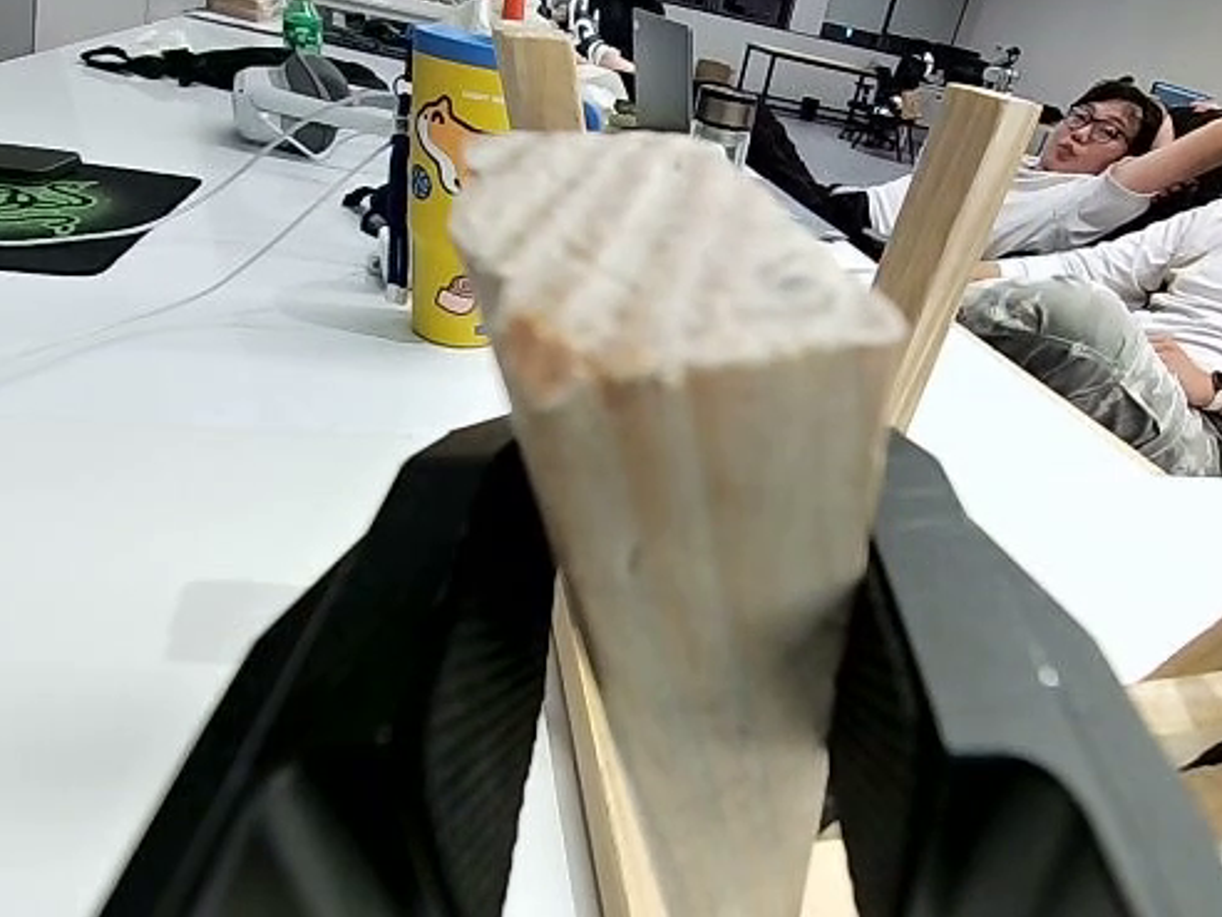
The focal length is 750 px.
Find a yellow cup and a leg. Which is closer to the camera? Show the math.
Yellow cup: pixel (460, 105), depth ~ 46.6 cm
Leg: pixel (1066, 334), depth ~ 96.1 cm
Depths: 46.6 < 96.1
Closer to the camera: yellow cup
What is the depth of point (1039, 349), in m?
0.984
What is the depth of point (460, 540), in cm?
6.5
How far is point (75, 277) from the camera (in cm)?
52.7
